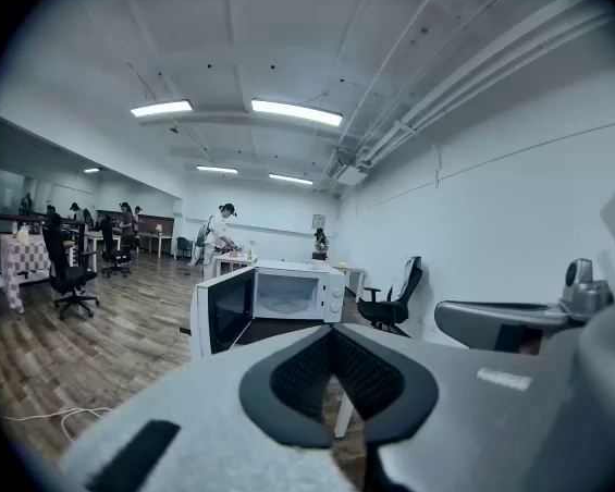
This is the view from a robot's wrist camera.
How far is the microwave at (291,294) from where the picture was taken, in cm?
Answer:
101.7 cm
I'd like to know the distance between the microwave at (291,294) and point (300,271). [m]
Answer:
0.300 m
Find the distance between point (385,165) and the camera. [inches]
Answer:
123.7 in
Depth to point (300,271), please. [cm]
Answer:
79.0 cm
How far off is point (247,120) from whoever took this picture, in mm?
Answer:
3037 mm
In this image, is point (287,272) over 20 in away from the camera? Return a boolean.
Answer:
true
